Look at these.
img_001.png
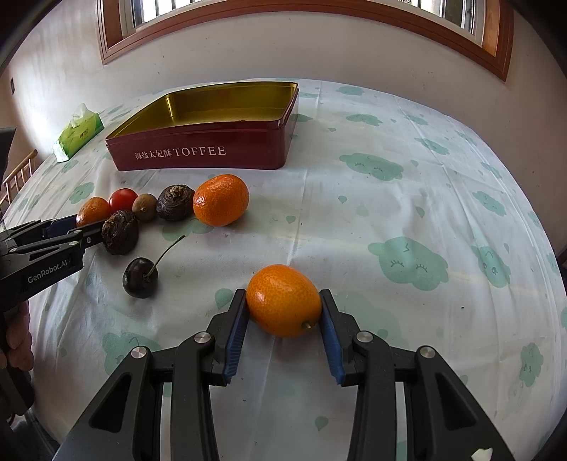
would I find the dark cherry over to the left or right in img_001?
left
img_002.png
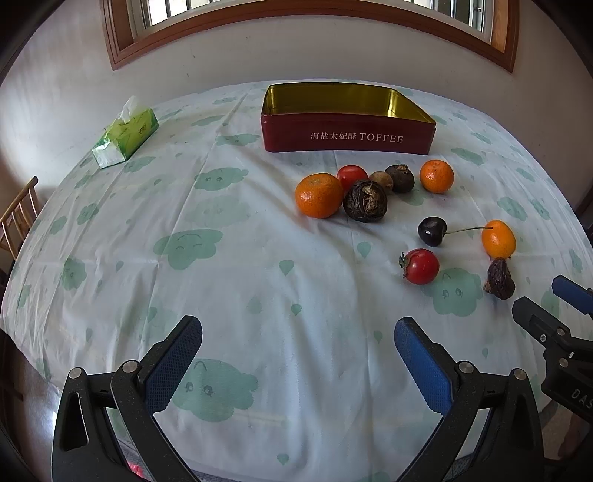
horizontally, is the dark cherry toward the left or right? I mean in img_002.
right
